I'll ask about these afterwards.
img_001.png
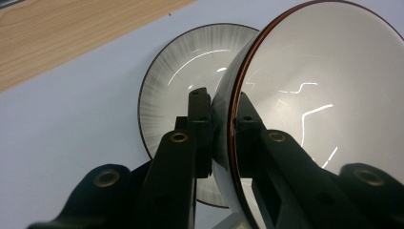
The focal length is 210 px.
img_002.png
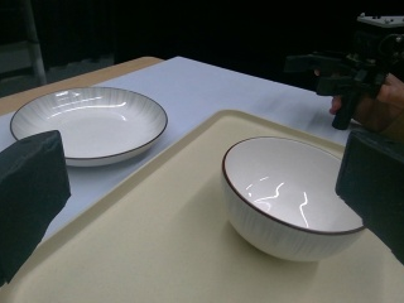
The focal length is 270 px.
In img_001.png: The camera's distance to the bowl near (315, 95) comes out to 143 mm.
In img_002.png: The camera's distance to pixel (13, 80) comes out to 1929 mm.
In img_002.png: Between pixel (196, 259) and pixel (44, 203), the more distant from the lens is pixel (196, 259).
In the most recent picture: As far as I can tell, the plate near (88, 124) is 362 mm from the camera.
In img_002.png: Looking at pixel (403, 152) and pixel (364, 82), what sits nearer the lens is pixel (403, 152).
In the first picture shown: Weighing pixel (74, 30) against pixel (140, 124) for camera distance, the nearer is pixel (140, 124).
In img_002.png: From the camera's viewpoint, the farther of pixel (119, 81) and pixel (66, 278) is pixel (119, 81).
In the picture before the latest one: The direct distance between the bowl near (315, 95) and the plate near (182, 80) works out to 129 mm.
